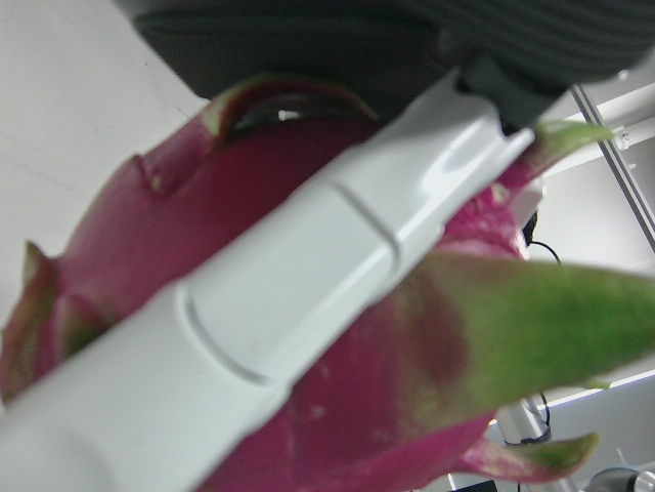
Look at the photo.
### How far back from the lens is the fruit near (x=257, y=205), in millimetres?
84 mm

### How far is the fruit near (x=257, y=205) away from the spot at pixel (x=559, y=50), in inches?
2.1 in

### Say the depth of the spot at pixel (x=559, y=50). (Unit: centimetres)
6.6 cm

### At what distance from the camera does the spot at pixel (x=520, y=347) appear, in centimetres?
8.4 cm

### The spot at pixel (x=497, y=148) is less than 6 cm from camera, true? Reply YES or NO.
NO

